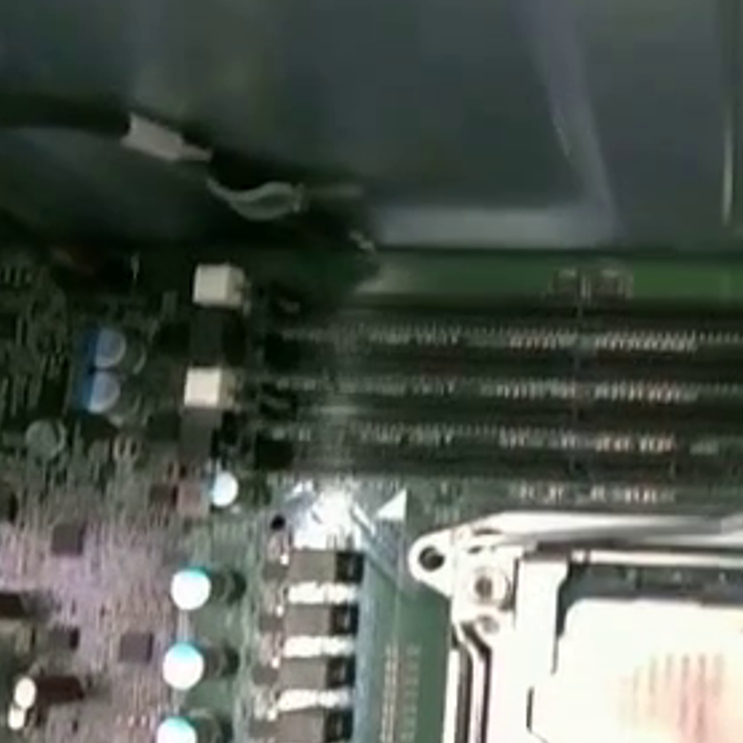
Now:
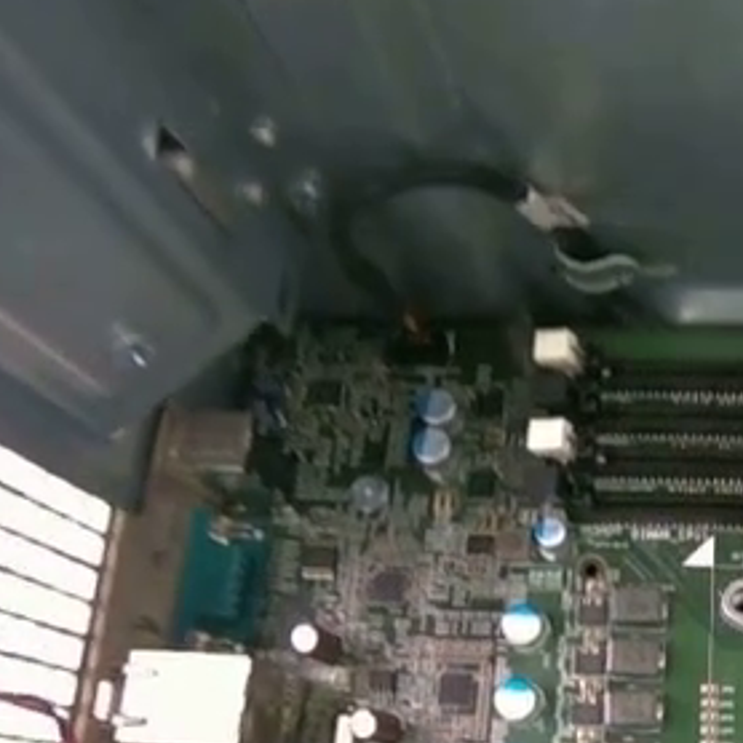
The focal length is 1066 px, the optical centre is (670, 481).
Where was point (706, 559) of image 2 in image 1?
[398, 512]
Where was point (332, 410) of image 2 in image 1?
[7, 345]
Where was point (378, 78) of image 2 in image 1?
out of view
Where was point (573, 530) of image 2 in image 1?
[255, 481]
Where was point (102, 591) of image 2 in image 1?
out of view
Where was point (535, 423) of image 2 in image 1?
[192, 374]
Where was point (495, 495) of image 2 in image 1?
[180, 440]
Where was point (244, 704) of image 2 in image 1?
out of view
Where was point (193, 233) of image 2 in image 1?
out of view
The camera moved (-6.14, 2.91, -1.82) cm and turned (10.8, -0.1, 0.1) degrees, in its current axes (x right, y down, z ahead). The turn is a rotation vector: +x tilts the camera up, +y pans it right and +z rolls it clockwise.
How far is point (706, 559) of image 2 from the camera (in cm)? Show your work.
Match in image 1: (398, 512)
Lens distortion: small
With the camera's turn undone = (398, 512) rotated by (-10.8, 0.1, -0.1) degrees = (394, 717)
Shift in x = 394 - 706 = -312 px
Pixels from centre = 394 - 670 = -276 px
Depth = (focal length * move right - pixels from centre * move ahead) / shift = (1066 * (-6.14) - (-276) * (-1.82)) / (-312) = (-6545.24 - 502.32) / (-312) = -7047.56 / (-312) = 22.6 cm
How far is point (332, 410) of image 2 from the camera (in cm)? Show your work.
Match in image 1: (7, 345)
Lens distortion: too large to triangulate
Depth ≈ 23.8 cm
